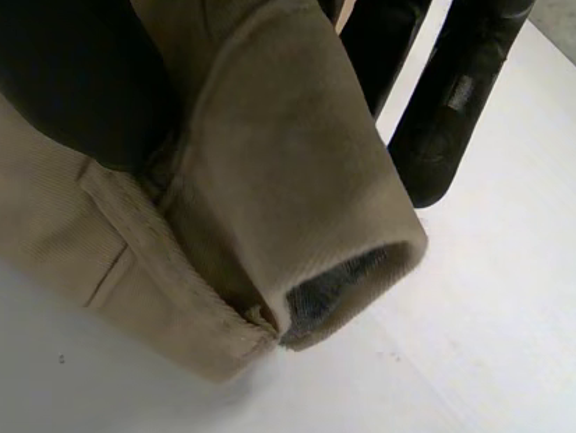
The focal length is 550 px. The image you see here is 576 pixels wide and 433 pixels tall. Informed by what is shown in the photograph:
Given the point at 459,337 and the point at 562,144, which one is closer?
the point at 459,337

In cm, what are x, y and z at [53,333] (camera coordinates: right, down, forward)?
(-6.0, 3.0, 13.8)

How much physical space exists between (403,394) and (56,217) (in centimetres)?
12.9

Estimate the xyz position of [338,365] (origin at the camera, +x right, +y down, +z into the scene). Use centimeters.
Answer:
(1.6, 4.9, 18.5)

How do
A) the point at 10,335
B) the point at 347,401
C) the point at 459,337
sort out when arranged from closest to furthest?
the point at 10,335 < the point at 347,401 < the point at 459,337

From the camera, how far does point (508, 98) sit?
421 mm

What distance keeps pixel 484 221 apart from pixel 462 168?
0.116 feet

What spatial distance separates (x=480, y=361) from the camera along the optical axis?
22.8 cm

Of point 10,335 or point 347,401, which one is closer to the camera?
point 10,335

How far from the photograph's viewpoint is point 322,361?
18.2cm

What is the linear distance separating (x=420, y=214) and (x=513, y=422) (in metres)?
0.094

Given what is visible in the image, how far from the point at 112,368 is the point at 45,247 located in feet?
0.117

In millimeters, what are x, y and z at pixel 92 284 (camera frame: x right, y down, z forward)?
(-51, 18, 142)

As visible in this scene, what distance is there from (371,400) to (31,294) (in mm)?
112

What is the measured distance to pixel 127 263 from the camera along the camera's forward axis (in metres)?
0.138

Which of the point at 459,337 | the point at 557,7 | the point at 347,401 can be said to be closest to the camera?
the point at 347,401

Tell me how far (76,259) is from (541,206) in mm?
292

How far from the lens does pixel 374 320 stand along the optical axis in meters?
0.206

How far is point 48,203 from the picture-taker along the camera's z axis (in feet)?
0.442

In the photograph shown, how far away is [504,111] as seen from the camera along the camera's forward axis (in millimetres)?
400

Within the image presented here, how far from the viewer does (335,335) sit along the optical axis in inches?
7.53

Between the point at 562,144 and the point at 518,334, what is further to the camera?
the point at 562,144

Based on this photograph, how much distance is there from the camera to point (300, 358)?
0.584 feet
